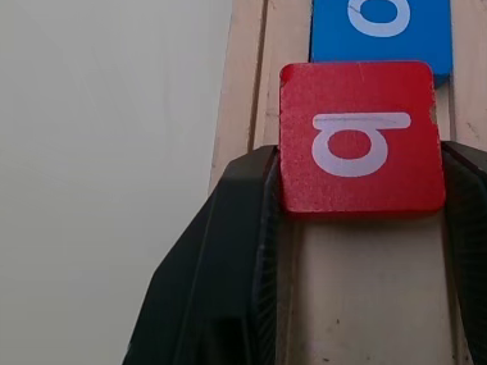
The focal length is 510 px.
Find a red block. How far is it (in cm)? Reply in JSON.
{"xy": [360, 158], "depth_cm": 9.1}
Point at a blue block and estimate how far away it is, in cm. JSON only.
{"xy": [381, 4], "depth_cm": 11.1}
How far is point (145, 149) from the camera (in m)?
0.119
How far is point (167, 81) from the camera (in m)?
0.126
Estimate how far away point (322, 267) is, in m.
0.095
